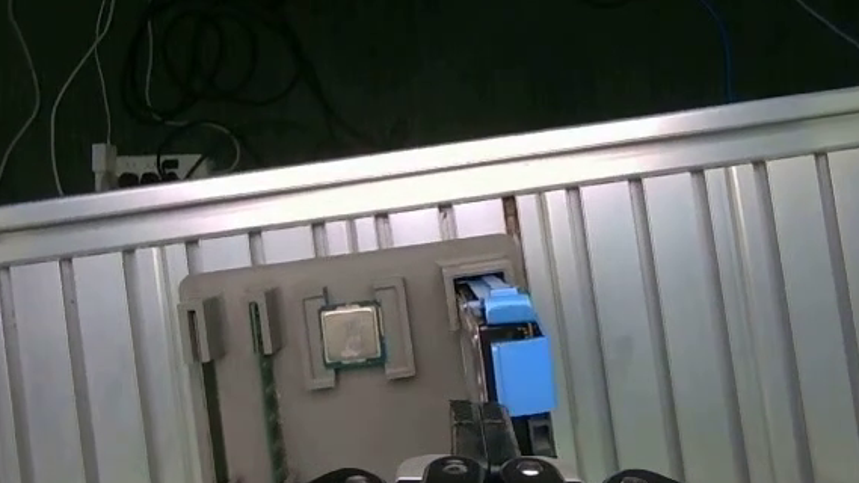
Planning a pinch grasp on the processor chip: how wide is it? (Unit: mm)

34mm

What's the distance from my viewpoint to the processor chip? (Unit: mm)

347mm

